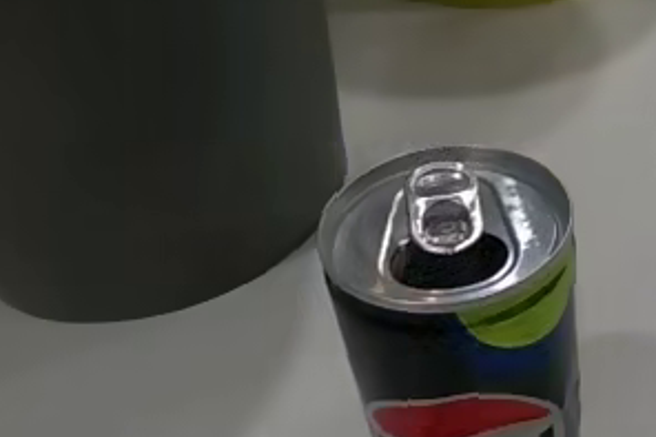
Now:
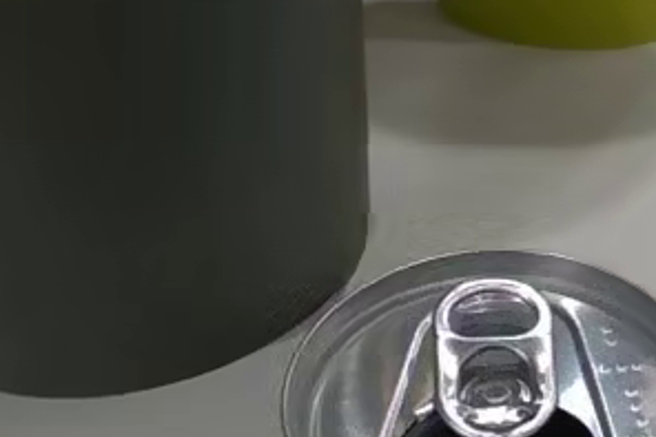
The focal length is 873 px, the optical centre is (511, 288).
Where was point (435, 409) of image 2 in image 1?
[410, 240]
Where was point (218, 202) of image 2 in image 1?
[230, 152]
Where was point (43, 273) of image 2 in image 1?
[101, 218]
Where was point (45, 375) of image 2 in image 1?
[104, 302]
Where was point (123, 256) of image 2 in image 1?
[161, 199]
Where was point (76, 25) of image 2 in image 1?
[120, 23]
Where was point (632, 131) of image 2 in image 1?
[557, 74]
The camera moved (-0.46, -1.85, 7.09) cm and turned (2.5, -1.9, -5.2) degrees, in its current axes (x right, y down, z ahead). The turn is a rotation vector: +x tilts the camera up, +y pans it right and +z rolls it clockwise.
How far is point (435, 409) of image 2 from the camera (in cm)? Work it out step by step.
In image 1: (410, 240)
Lens distortion: small
Corrected for the turn = (410, 240) rotated by (-2.5, 1.9, 5.2) degrees = (442, 271)
Shift in y = 271 - 409 = -138 px
Pixels from centre = 271 - 288 = -17 px
Depth = (focal length * move down - pixels from centre * move ahead) / shift = (873 * (-1.85) - (-17) * 7.09) / (-138) = (-1615.05 - (-120.53)) / (-138) = -1494.52 / (-138) = 10.8 cm
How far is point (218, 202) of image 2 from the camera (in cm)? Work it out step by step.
In image 1: (230, 152)
Lens distortion: small
Corrected for the turn = (230, 152) rotated by (-2.5, 1.9, 5.2) degrees = (275, 169)
Shift in x = 275 - 218 = 57 px
Pixels from centre = 275 - 511 = -236 px
Depth = (focal length * move right - pixels from centre * move ahead) / shift = (873 * (-0.46) - (-236) * 7.09) / 57 = (-401.58 - (-1673.24)) / 57 = 1271.66 / 57 = 22.3 cm
